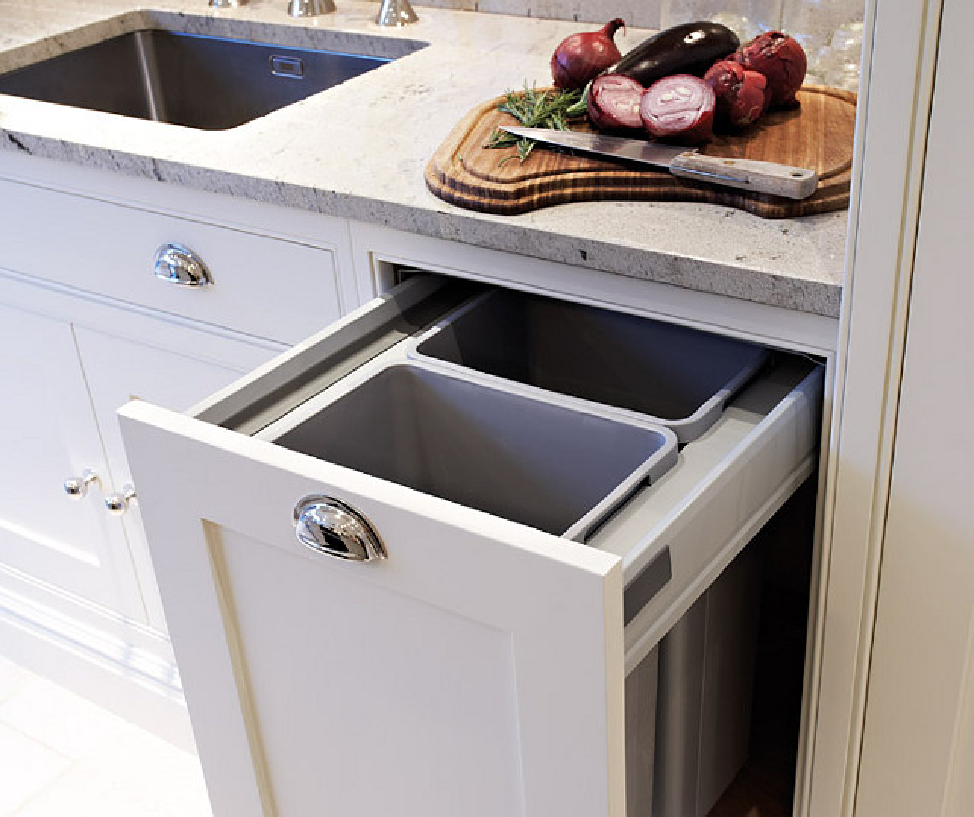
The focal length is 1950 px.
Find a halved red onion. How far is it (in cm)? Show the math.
Pixel: (678, 110)
Opposite edges: (640, 102), (712, 114)
Apparent size = √((712 − 640)² + (114 − 102)²) = 73 px
Real size ≈ 7.4 cm
Distance = focal length × real size / apparent size = 1950 × 7.4 / 73 = 197.7 cm
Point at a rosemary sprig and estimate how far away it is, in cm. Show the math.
Pixel: (536, 116)
Opposite edges: (487, 146), (578, 90)
Apparent size = √((578 − 487)² + (146 − 90)²) = 107 px
Real size ≈ 11.6 cm
Distance = focal length × real size / apparent size = 1950 × 11.6 / 107 = 211.4 cm
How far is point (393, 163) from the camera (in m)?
2.119
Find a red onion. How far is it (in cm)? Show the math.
Pixel: (584, 55)
Opposite edges: (554, 79), (624, 25)
Apparent size = √((624 − 554)² + (79 − 25)²) = 88 px
Real size ≈ 9.7 cm
Distance = focal length × real size / apparent size = 1950 × 9.7 / 88 = 214.9 cm
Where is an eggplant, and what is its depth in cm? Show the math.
Pixel: (677, 52)
Opposite edges: (606, 72), (736, 35)
Apparent size = √((736 − 606)² + (72 − 35)²) = 135 px
Real size ≈ 14.5 cm
Distance = focal length × real size / apparent size = 1950 × 14.5 / 135 = 209.4 cm
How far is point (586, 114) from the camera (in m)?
2.108
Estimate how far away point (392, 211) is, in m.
2.025
